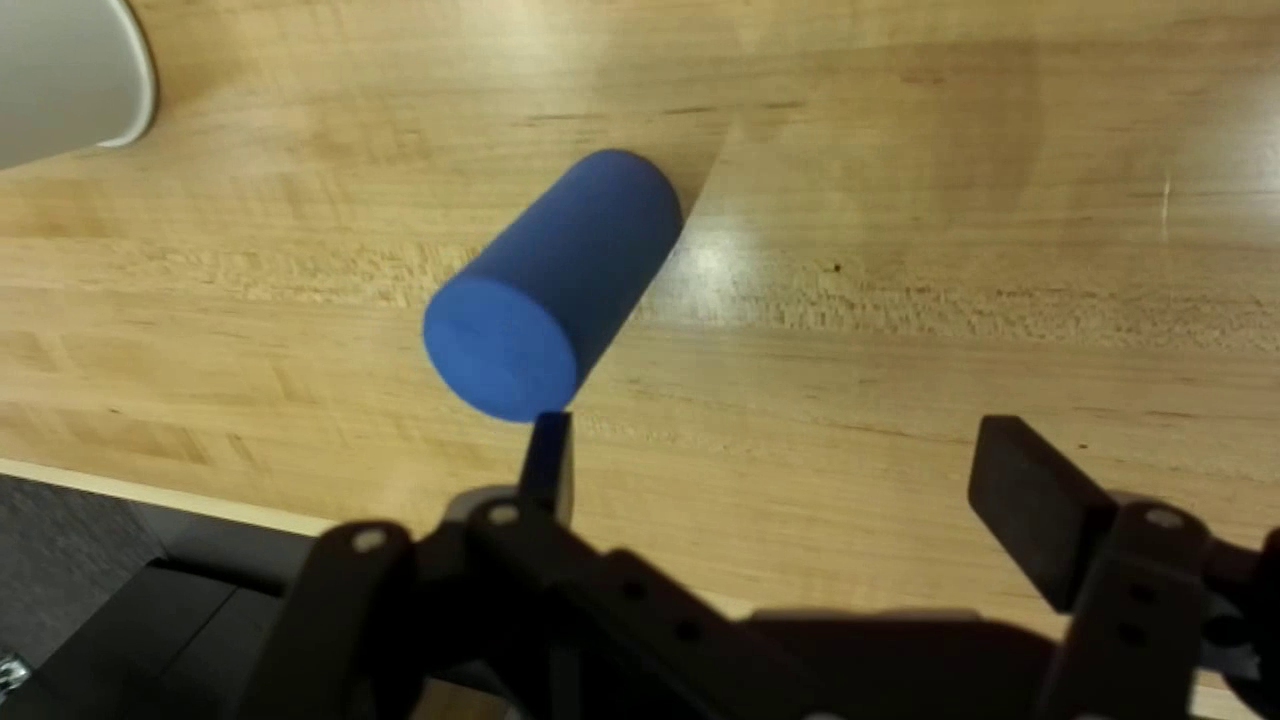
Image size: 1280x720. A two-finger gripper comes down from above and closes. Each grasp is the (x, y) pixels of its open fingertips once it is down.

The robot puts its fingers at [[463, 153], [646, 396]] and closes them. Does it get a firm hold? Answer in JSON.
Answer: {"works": true}

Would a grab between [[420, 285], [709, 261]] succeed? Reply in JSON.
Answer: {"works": true}

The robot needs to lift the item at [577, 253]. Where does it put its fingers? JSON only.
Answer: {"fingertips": [[465, 204], [642, 369]]}

